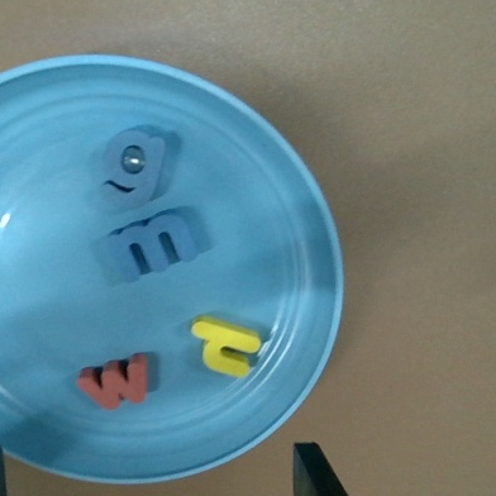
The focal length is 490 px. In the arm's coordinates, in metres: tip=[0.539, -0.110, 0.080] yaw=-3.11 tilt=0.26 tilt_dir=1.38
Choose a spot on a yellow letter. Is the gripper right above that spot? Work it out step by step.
Yellow letter: at (225, 343)
Where the gripper would land: (167, 339)
Offset right in the image ~ 0.028 m
Offset up in the image ~ 0.002 m
Image right, in the arm's axes = (cos(yaw), sin(yaw)) = (cos(-3.11), sin(-3.11)) = (-1.000, -0.032)
Image up, in the arm's axes = (-sin(yaw), cos(yaw)) = (0.032, -1.000)
Move = offset right * image right + offset up * image up = 0.028 * (-1.000, -0.032) + 0.002 * (0.032, -1.000) = (-0.028, -0.003) m
New position = tip + move = (0.539, -0.110) + (-0.028, -0.003) = (0.511, -0.113) m
Distance to move = sqrt((-0.028)**2 + (-0.003)**2) = 0.028 m
Lined up (within 0.02 m)? 0.028 >= 0.02, so no
